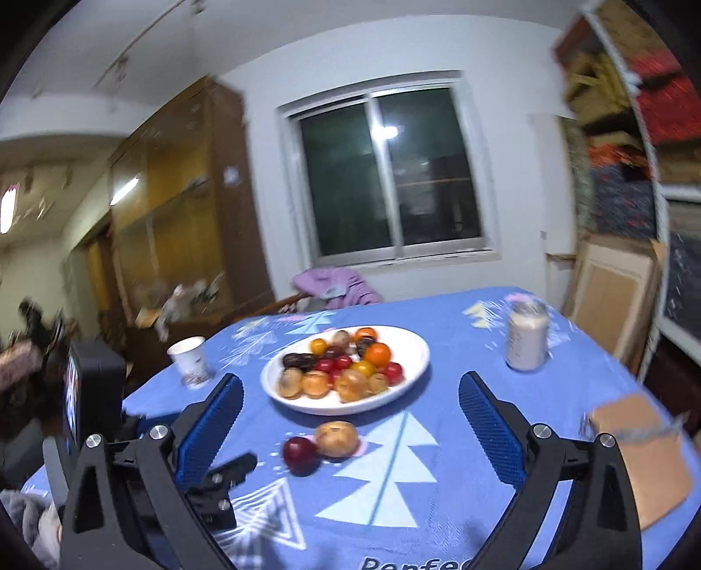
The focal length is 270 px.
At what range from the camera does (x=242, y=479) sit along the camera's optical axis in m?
0.150

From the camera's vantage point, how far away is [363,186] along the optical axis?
5.080 feet

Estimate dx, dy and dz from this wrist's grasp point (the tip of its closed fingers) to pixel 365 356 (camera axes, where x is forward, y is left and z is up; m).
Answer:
(0.269, -0.019, -0.049)

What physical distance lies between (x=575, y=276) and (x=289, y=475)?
1.616 meters

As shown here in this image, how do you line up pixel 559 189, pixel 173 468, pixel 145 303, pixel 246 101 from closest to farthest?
pixel 173 468 → pixel 559 189 → pixel 246 101 → pixel 145 303

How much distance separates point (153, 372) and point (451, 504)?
1.933 meters

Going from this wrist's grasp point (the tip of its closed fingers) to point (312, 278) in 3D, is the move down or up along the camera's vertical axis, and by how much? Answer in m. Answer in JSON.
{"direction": "up", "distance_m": 0.143}

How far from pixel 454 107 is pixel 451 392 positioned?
1636 millimetres

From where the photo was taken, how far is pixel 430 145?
1.364 m

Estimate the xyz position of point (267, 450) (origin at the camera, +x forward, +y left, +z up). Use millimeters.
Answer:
(278, 103, -182)

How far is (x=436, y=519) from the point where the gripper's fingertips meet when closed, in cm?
16.4

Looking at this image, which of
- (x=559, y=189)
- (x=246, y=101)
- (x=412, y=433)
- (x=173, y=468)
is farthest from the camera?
(x=246, y=101)

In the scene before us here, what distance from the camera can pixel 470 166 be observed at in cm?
133.9

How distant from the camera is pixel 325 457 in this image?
261 millimetres

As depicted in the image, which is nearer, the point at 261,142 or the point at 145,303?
the point at 261,142

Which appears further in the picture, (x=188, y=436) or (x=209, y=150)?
(x=209, y=150)

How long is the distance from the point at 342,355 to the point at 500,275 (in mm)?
1285

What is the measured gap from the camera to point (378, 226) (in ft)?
5.242

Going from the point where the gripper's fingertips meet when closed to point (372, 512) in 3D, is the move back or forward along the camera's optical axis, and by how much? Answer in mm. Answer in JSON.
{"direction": "forward", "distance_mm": 53}

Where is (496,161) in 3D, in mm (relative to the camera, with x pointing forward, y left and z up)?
(1192, -790, 757)

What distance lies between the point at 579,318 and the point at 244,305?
179.8 cm

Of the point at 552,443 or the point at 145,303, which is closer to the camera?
the point at 552,443

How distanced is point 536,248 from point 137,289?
106.31 inches

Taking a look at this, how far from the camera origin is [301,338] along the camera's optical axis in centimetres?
61.4

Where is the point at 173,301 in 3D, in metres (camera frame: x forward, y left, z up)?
(1.297, 1.021, -0.012)

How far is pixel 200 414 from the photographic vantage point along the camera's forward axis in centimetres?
7.5

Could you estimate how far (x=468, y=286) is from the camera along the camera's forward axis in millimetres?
1436
